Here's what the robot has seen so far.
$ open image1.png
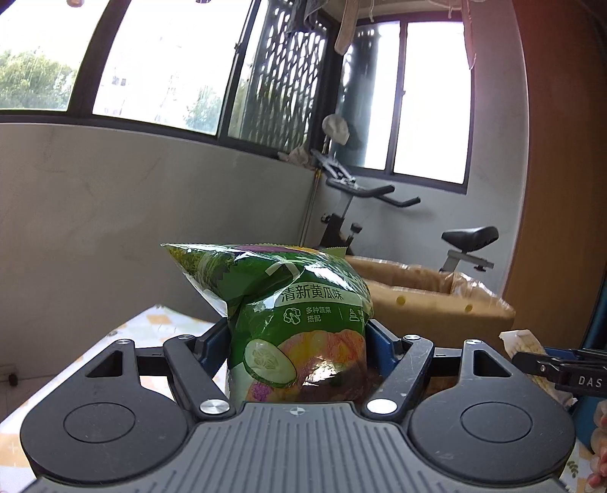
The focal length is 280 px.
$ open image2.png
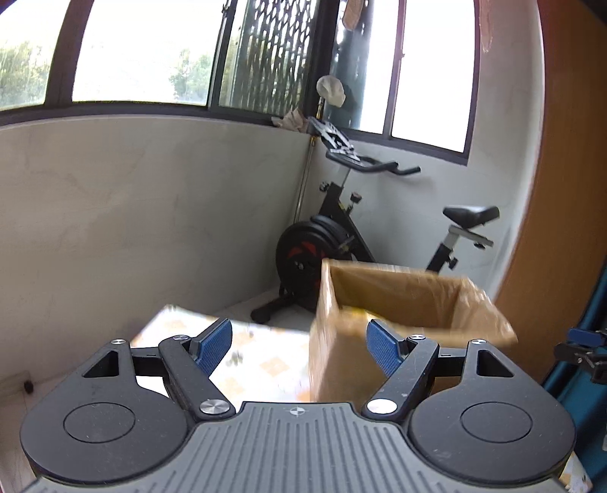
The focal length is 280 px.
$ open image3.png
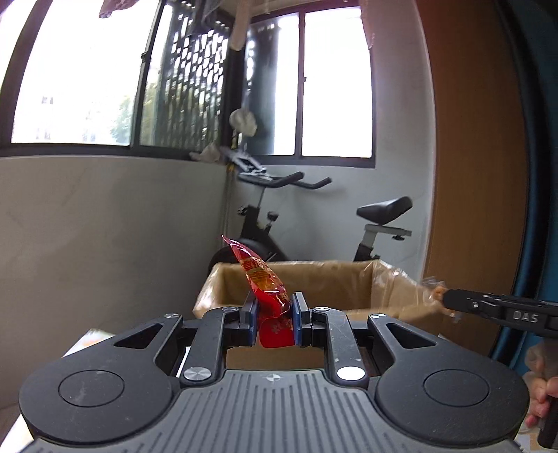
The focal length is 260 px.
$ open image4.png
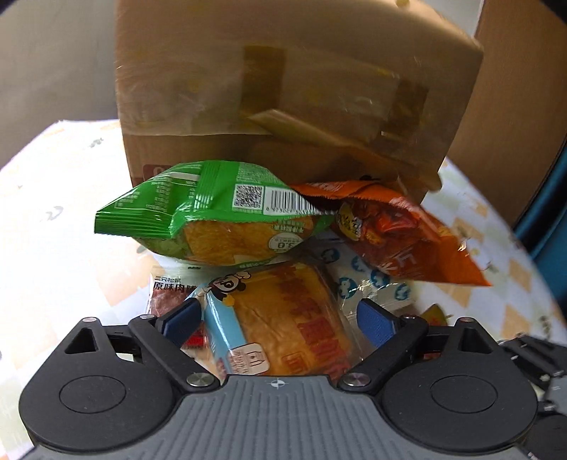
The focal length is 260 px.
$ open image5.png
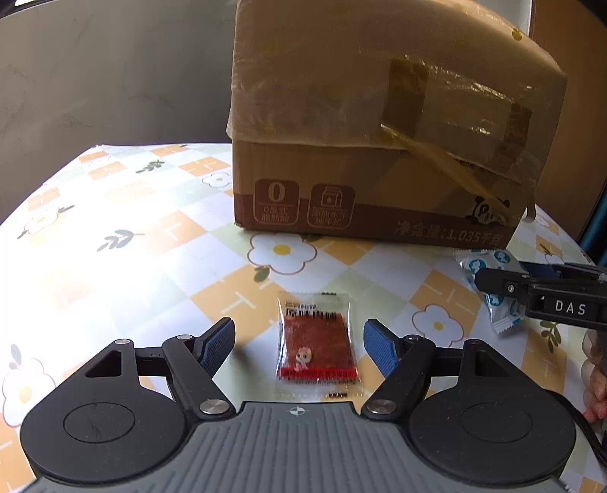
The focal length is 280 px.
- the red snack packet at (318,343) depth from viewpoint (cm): 15.4
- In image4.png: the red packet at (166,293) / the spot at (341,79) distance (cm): 18.4
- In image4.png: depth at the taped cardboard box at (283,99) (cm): 15.0
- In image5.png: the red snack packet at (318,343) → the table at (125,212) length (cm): 22.0
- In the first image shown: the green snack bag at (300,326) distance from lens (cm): 10.1
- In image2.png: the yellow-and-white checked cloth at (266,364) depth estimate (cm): 50.3
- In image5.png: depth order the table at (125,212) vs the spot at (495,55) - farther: table at (125,212)
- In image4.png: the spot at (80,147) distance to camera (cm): 30.9
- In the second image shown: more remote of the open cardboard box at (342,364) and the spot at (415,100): spot at (415,100)
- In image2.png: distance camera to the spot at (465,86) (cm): 113.2
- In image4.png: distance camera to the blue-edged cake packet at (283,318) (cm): 14.3
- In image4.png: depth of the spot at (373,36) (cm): 11.8
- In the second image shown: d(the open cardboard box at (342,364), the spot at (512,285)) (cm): 64.0
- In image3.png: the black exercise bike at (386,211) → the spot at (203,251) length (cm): 106.2
